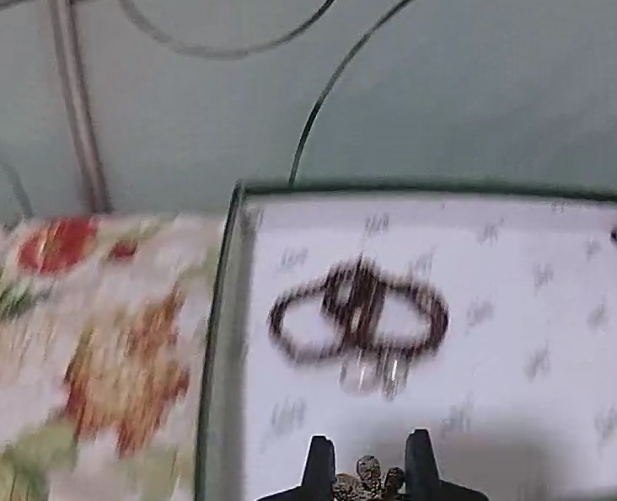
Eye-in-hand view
please estimate depth for point <61, 466>
No need to be exact. Answer in a sentence. The depth is 8 inches.
please estimate depth for point <247, 190>
No need to be exact. Answer in a sentence. The depth is 12 inches.
please estimate depth for point <363, 443>
No need to be exact. Answer in a sentence. The depth is 8 inches.
please estimate depth for point <320, 196>
No need to be exact. Answer in a sentence. The depth is 12 inches.
